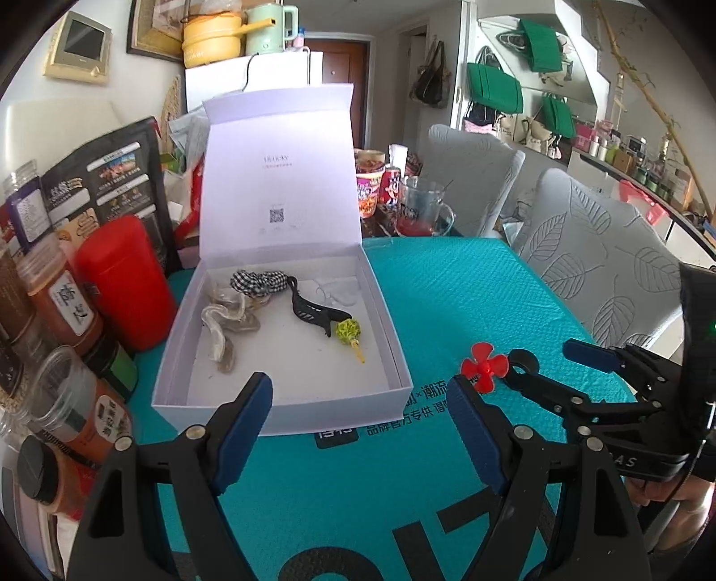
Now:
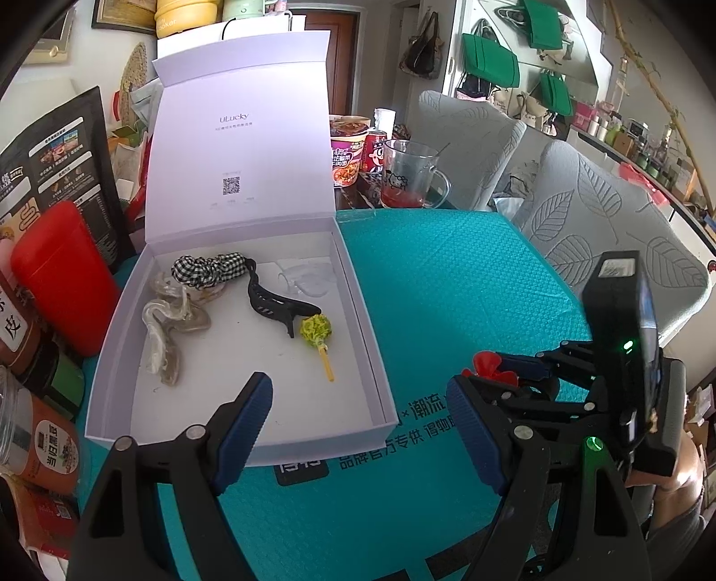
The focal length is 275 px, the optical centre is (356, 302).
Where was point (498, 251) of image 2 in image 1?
[496, 270]
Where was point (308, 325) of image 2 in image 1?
[342, 326]
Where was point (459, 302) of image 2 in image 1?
[462, 312]
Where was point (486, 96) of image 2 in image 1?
[492, 123]
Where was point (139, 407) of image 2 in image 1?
[195, 391]
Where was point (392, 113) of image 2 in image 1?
[404, 149]
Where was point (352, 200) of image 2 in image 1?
[372, 229]
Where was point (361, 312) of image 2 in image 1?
[384, 314]
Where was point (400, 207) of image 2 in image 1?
[413, 235]
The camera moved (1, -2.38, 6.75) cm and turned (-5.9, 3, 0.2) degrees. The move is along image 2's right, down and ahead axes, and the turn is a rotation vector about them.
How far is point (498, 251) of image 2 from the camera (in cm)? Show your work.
In image 1: (496, 270)
Lens distortion: too large to triangulate
Depth ≈ 34.7 cm
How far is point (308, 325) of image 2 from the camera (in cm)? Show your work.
In image 1: (342, 326)
Lens distortion: small
Corrected for the turn = (342, 326) rotated by (5.9, -3, -0.2) degrees = (328, 298)
Disparity in y = 298 - 325 = -27 px
Pixels from centre = 298 - 302 = -4 px
Depth = (focal length × move down - pixels from centre × move ahead) / disparity = (275 × (-2.38) - (-4) × 6.75) / (-27) = (-654.5 - (-27)) / (-27) = -627.5 / (-27) = 23.2 cm
